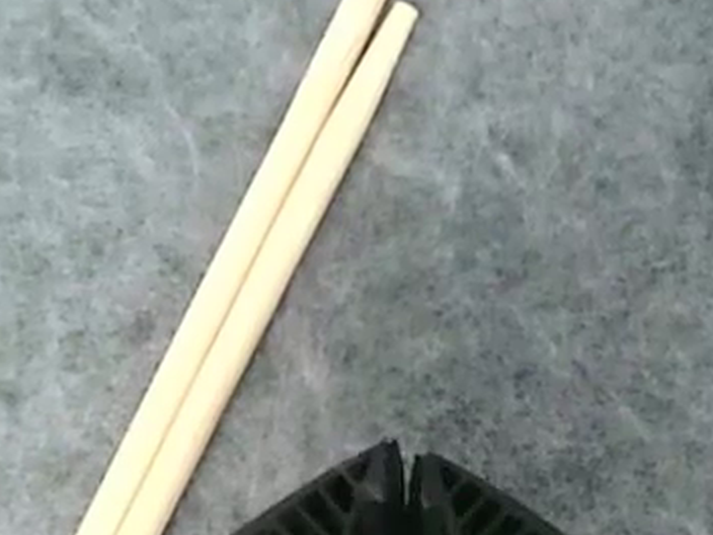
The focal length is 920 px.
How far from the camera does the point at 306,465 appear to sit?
13.7 centimetres

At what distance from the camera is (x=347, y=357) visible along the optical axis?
13.7 cm

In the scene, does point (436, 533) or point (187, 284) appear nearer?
point (436, 533)

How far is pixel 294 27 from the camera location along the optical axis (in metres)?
0.142

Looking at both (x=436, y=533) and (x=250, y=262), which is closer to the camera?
(x=436, y=533)

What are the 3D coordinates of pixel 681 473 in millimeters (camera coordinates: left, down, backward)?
(-47, 30, -128)

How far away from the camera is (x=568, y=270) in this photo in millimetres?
133

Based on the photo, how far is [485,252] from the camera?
135 millimetres

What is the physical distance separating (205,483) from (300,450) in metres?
0.015

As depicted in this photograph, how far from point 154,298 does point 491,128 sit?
57 millimetres

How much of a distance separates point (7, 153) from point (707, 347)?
10.9 centimetres

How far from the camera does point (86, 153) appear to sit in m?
0.146

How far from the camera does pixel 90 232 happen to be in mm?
145

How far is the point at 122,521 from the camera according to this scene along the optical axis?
140 millimetres

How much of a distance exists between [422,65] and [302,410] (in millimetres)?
54

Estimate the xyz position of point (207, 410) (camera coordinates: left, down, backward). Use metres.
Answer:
(0.022, 0.021, -0.139)

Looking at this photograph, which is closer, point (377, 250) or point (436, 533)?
point (436, 533)

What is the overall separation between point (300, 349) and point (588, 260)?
0.147ft

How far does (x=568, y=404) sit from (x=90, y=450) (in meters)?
0.073

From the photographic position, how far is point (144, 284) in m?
0.143

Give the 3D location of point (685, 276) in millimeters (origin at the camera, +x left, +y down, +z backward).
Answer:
(-48, 1, -130)
